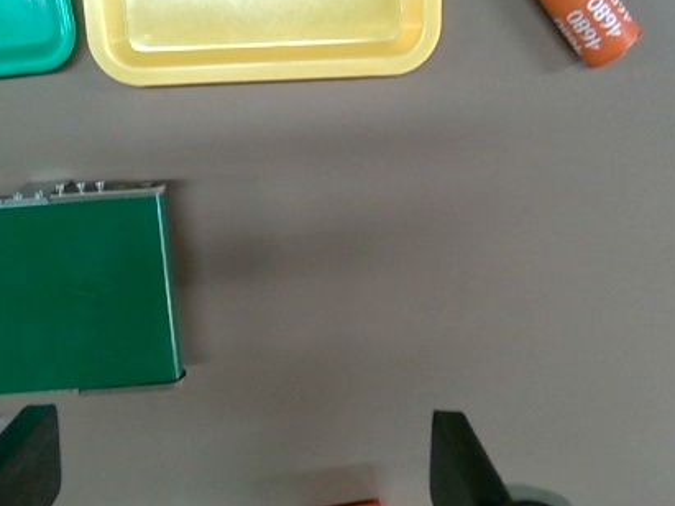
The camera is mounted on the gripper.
what correction lines the end effector up with the tray at 174,18? horizontal and vertical
Measure in cm.
Answer:
left: 7.8 cm and up: 15.8 cm
what is distance of the tray at 174,18 to the camera
Measure in cm.
Answer:
about 49.6 cm
